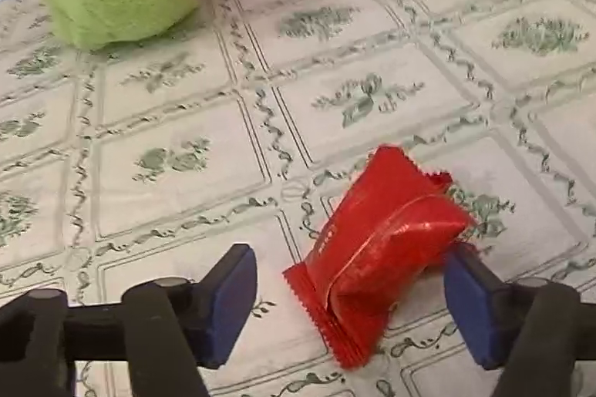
<question>Length of the red snack packet at pixel (382, 247) (longest side)?</question>
<answer>Roughly 6.6 centimeters.</answer>
<question>Do you know how wide the red snack packet at pixel (382, 247) is?</question>
<answer>Around 3.4 centimeters, I'd say.</answer>
<question>Ranking the green-patterned tablecloth at pixel (182, 162) and the red snack packet at pixel (382, 247) by distance from the camera, which comes out farther?</question>
<answer>Looks like the green-patterned tablecloth.</answer>
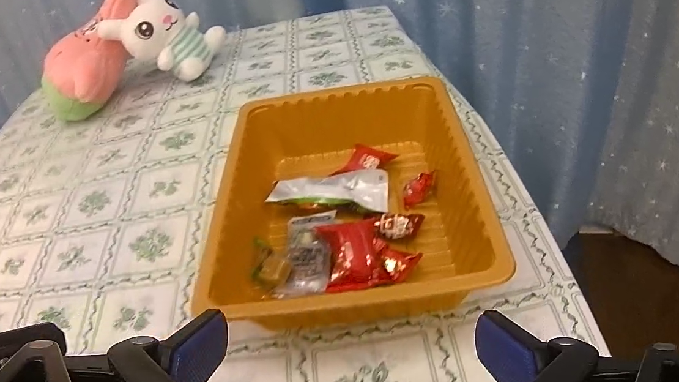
<question>Do you know how wide the orange plastic tray at pixel (256, 176) is?</question>
<answer>Around 21.5 centimeters, I'd say.</answer>
<question>Ranking the orange plastic tray at pixel (256, 176) and the pink-and-green plush at pixel (81, 68) by distance from the camera, which comes out farther?</question>
<answer>Looks like the pink-and-green plush.</answer>
